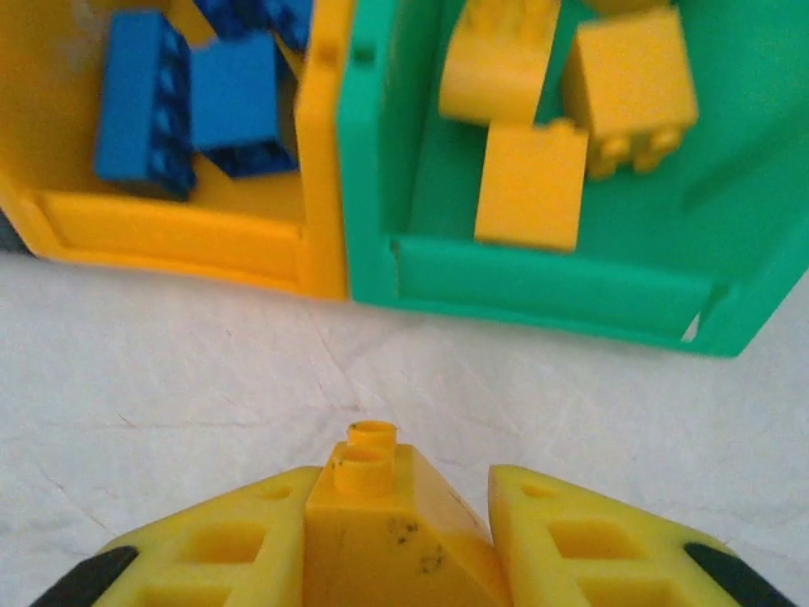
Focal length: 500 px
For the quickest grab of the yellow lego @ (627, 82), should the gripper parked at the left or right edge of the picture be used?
right

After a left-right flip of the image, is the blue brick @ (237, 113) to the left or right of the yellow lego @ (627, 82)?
right

